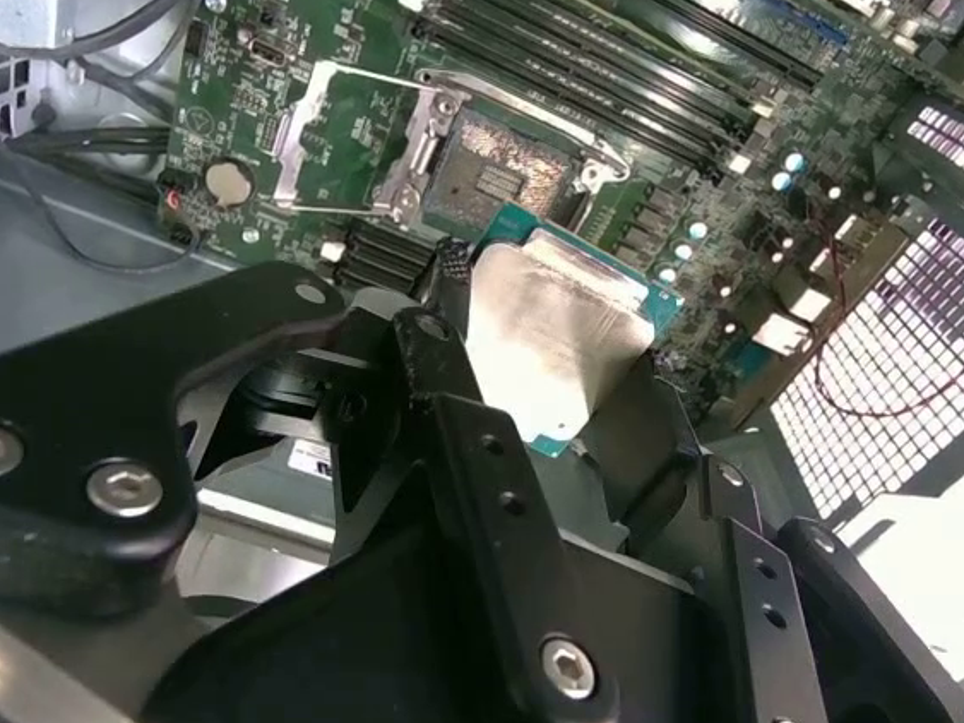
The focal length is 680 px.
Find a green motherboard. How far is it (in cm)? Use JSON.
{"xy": [684, 113], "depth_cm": 28.9}
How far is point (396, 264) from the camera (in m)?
0.33
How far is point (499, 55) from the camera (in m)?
0.28
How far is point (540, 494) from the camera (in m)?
0.08
